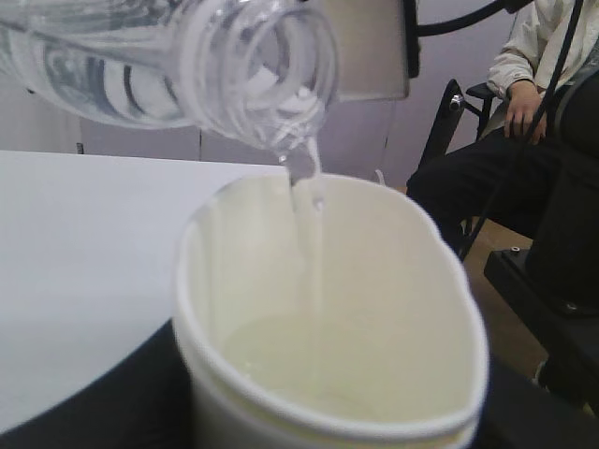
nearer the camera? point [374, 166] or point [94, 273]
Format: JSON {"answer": "point [94, 273]"}
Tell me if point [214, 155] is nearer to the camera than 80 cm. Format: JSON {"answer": false}
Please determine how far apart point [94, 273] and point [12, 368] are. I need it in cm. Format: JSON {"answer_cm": 8.8}
